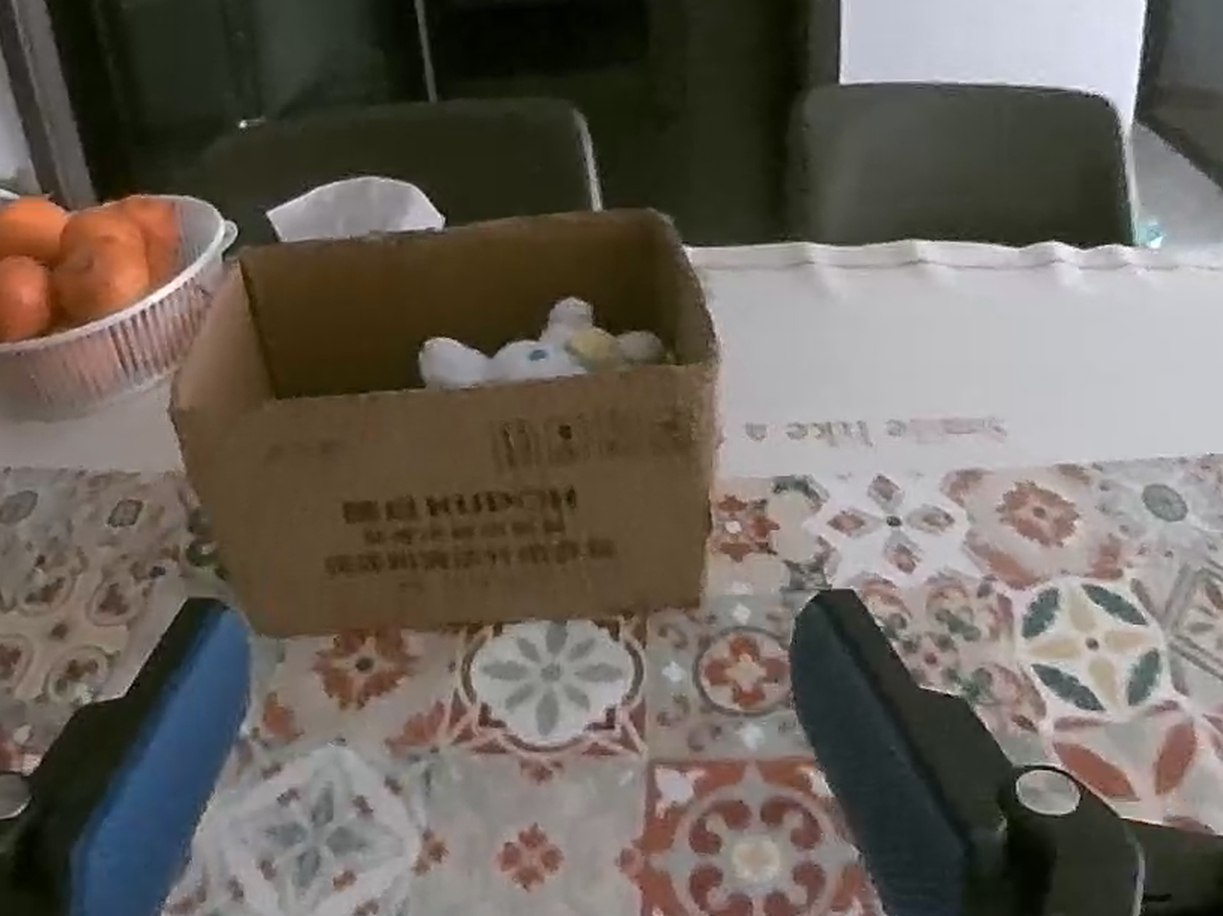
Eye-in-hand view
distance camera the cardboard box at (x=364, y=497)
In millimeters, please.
398

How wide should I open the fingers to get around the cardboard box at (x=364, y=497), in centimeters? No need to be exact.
23

